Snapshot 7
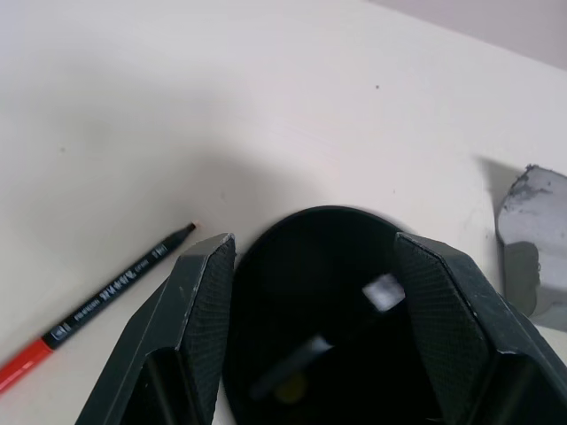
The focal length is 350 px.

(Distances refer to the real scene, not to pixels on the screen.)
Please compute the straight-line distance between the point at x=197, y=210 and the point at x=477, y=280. They're about 19.8 centimeters apart.
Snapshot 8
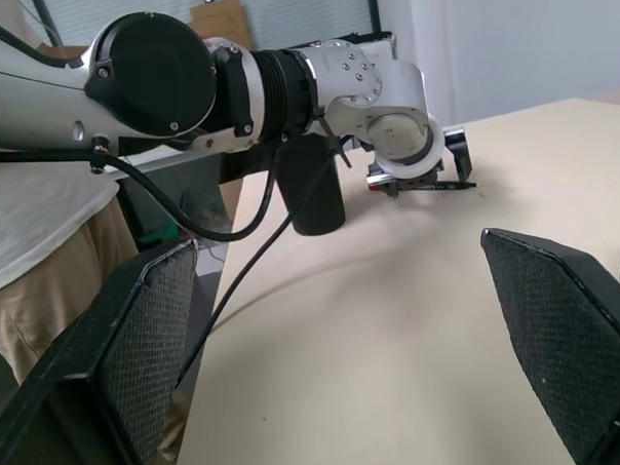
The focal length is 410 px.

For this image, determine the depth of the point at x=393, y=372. Somewhere near 26.0 centimeters.
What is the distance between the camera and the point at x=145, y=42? 20.4 centimeters, roughly.
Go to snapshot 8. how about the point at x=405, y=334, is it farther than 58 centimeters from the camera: no
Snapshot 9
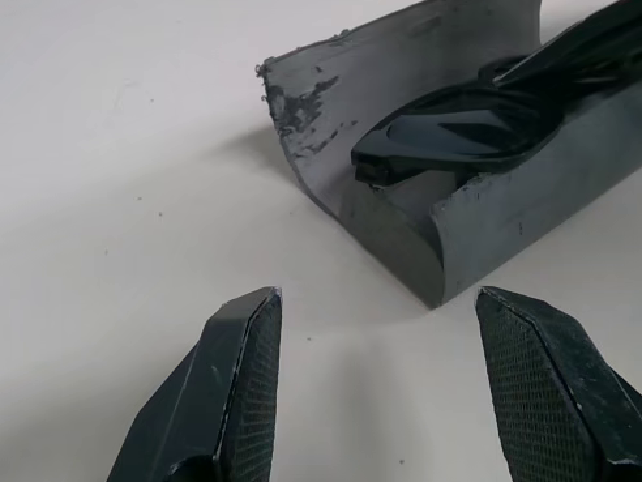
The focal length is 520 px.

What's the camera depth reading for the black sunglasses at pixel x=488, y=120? It's 16.3 centimeters away.
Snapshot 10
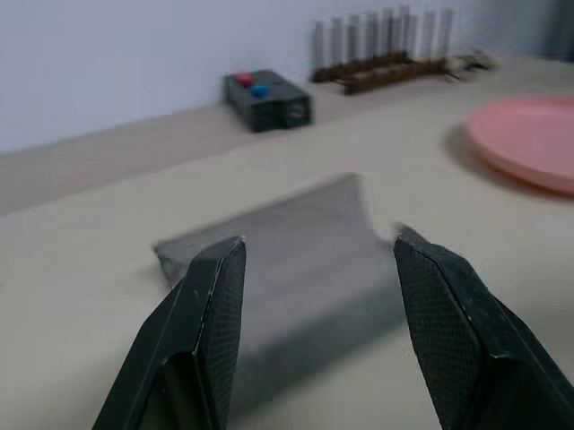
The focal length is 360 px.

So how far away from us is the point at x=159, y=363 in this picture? It's roughly 5.7 centimeters from the lens.
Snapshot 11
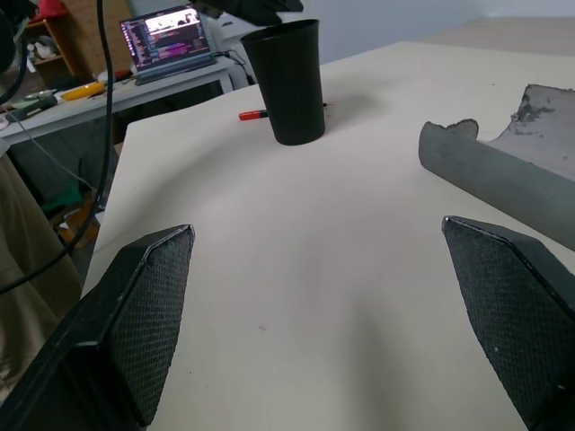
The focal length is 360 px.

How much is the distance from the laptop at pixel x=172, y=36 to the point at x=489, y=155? Around 145.0 centimeters, point to point.
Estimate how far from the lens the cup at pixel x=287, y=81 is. Estimated at 37.6 centimeters.
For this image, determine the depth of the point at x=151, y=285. 7.2 centimeters.
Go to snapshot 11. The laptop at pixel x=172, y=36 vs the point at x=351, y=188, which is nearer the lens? Pretty sure it's the point at x=351, y=188.
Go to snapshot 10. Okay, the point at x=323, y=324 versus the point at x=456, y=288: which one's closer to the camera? The closer one is the point at x=456, y=288.
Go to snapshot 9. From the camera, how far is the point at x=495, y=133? It's about 15.8 centimeters away.
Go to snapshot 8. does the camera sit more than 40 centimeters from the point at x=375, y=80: no
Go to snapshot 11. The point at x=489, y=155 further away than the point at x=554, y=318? yes
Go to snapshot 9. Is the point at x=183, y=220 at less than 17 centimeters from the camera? no
